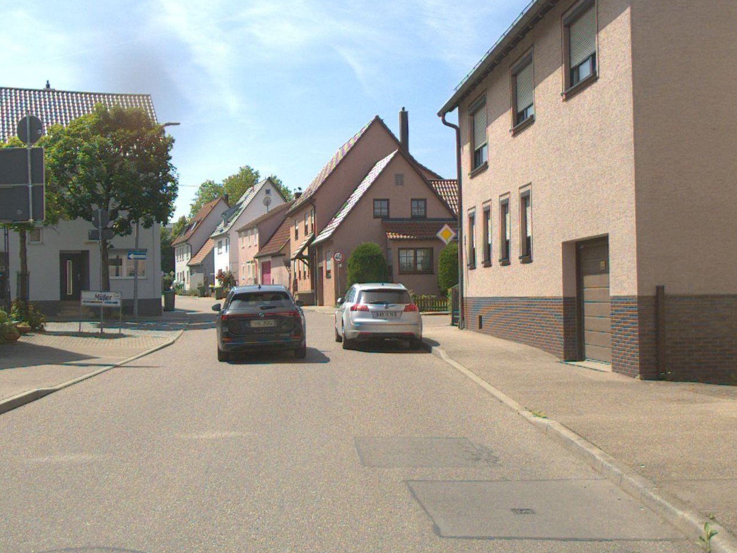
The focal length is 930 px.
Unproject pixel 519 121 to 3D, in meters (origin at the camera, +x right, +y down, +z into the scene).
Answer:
(3.40, -3.34, 21.41)

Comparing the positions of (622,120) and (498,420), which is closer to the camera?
(498,420)

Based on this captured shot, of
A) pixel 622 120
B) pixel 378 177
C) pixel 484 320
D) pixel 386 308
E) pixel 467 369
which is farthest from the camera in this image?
pixel 378 177

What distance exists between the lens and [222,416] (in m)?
10.6

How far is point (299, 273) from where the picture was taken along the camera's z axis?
63087 millimetres

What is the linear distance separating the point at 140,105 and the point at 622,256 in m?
33.1

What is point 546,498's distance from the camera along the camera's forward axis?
667cm

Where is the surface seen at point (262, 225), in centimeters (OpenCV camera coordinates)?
(-881, -404, 7718)

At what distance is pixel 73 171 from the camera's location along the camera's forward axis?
3399 cm

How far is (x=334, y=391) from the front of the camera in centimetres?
1299

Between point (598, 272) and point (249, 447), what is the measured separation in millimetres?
10123

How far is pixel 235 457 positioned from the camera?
8.09 meters

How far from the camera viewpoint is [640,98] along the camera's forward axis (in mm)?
14442

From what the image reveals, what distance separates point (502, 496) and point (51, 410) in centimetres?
709

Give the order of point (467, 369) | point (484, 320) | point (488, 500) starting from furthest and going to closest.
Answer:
point (484, 320)
point (467, 369)
point (488, 500)

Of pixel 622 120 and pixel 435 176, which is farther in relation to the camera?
pixel 435 176

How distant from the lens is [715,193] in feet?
47.7

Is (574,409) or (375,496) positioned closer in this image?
(375,496)

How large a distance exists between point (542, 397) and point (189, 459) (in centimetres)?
545

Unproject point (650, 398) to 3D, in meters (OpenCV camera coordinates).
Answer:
(3.41, 1.41, 11.55)

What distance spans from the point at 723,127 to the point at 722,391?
14.0ft

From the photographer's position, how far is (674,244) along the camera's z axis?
13.9 metres

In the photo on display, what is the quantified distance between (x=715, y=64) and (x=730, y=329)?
3.83 metres
